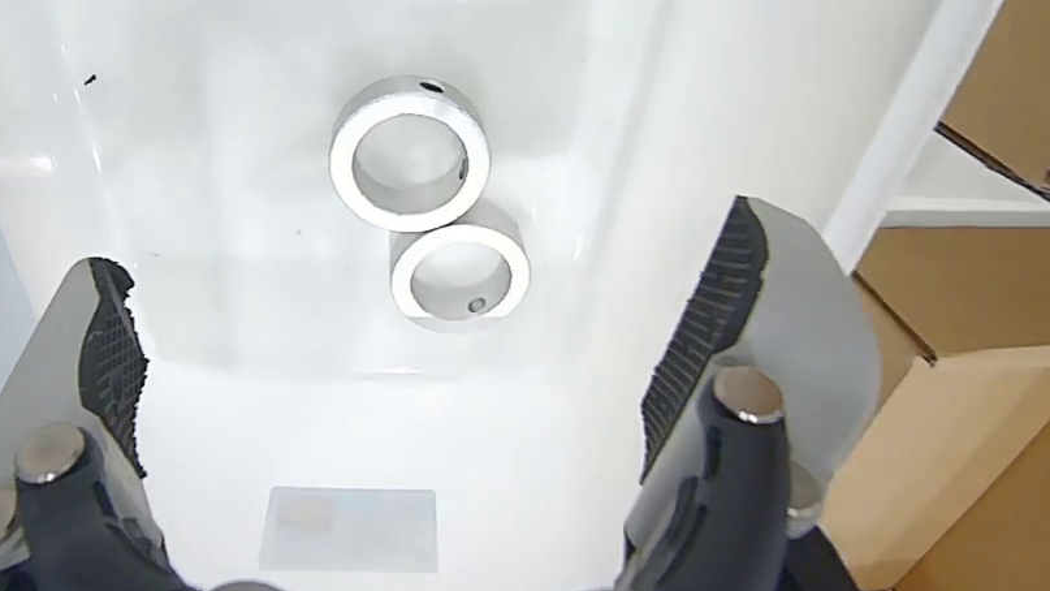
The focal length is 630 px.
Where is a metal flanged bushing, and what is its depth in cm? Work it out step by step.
Position in the image: (423, 205)
Edge pixels: (329, 154), (489, 154)
Apparent span = 489 − 329 = 160 px
Physical span ≈ 5.0 cm
Depth = focal length × physical span / apparent span = 630 × 5.0 / 160 = 19.7 cm
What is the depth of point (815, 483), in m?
0.073
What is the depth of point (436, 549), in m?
0.215
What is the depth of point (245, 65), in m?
0.189
